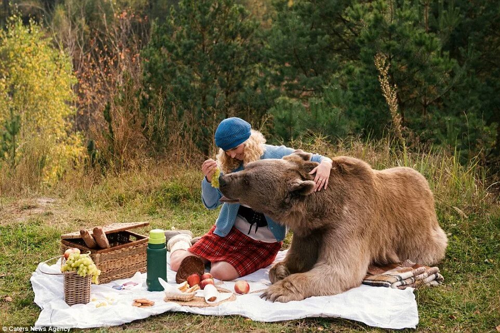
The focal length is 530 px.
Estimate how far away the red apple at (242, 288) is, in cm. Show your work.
Edge pixels: (233, 287), (250, 287)
Physical span ≈ 12.1 cm
Span in pixels = 250 - 233 = 17 px
Depth = focal length * physical span / span in pixels = 530 * 12.1 / 17 = 377.2 cm
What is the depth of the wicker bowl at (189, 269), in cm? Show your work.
Edge pixels: (177, 269), (204, 269)
Physical span ≈ 21.9 cm
Span in pixels = 204 - 177 = 27 px
Depth = focal length * physical span / span in pixels = 530 * 21.9 / 27 = 429.9 cm
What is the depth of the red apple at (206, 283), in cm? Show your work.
Edge pixels: (199, 286), (214, 280)
Physical span ≈ 11.7 cm
Span in pixels = sqrt((214 - 199)^2 + (286 - 280)^2) = 16 px
Depth = focal length * physical span / span in pixels = 530 * 11.7 / 16 = 387.6 cm
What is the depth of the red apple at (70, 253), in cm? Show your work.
Edge pixels: (63, 256), (79, 249)
Physical span ≈ 12.6 cm
Span in pixels = sqrt((79 - 63)^2 + (256 - 249)^2) = 17 px
Depth = focal length * physical span / span in pixels = 530 * 12.6 / 17 = 392.8 cm
